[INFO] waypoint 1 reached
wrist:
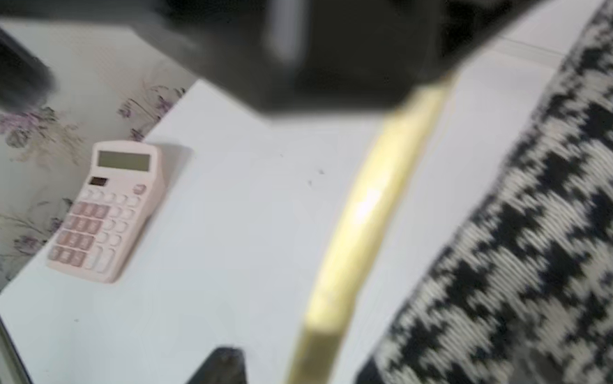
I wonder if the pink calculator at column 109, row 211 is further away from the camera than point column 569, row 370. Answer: Yes
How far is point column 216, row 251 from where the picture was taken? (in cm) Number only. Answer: 50.8
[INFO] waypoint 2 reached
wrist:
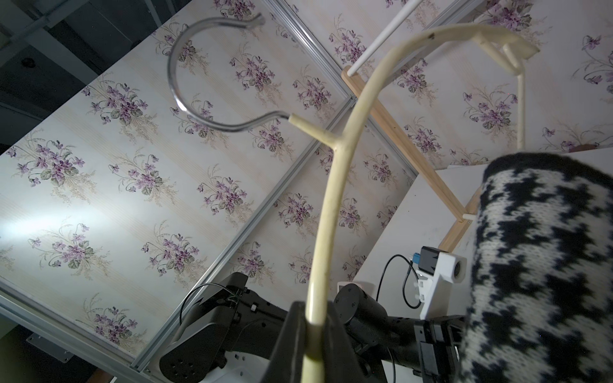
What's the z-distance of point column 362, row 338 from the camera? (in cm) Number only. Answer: 29.8
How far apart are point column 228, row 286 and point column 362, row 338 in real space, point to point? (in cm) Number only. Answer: 20.3
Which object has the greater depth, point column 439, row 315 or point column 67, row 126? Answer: point column 67, row 126
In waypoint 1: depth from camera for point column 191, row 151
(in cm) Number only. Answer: 61.4
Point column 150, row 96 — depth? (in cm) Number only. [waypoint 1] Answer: 72.0
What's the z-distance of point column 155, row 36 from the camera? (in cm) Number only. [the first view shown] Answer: 6.9
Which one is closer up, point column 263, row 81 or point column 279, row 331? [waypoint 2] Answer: point column 279, row 331
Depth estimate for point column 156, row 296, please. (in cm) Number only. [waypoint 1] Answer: 51.5
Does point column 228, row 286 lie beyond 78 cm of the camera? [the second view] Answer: No
